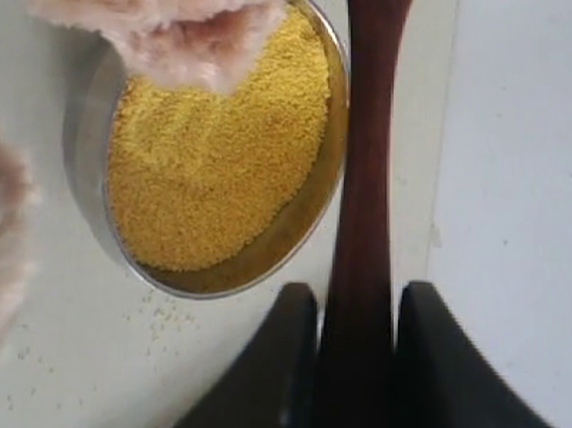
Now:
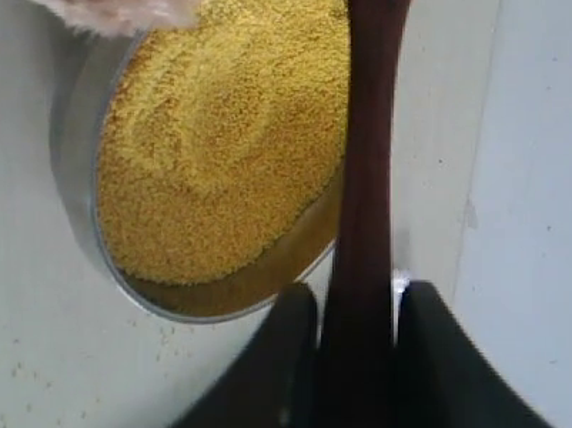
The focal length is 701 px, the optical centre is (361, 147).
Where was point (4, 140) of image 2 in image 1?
[21, 142]
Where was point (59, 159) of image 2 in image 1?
[72, 151]
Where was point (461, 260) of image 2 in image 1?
[427, 278]
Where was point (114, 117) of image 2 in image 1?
[120, 115]
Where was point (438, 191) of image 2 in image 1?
[403, 211]
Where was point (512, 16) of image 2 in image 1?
[465, 51]
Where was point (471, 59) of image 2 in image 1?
[429, 89]
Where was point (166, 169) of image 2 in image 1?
[161, 164]
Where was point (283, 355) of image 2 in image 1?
on the gripper
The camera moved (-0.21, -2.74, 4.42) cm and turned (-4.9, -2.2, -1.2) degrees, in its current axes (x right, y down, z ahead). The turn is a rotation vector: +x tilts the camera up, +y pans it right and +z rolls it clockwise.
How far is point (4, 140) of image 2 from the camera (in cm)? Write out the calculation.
Same point in image 1: (21, 142)
Lens distortion: small
Without the rotation = (21, 142) rotated by (4.9, 2.2, 1.2) degrees = (53, 76)
Disparity in y = 76 − 140 = -64 px
Pixels from centre = 76 − 147 = -71 px
Depth = (focal length × move down − pixels from centre × move ahead) / disparity = (701 × (-2.74) − (-71) × 4.42) / (-64) = (-1920.74 − (-313.82)) / (-64) = -1606.92 / (-64) = 25.1 cm
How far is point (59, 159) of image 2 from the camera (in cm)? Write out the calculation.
Same point in image 1: (72, 151)
Lens distortion: small
Without the rotation = (72, 151) rotated by (4.9, 2.2, 1.2) degrees = (103, 86)
Disparity in y = 86 − 159 = -73 px
Pixels from centre = 86 − 147 = -61 px
Depth = (focal length × move down − pixels from centre × move ahead) / disparity = (701 × (-2.74) − (-61) × 4.42) / (-73) = (-1920.74 − (-269.62)) / (-73) = -1651.12 / (-73) = 22.6 cm
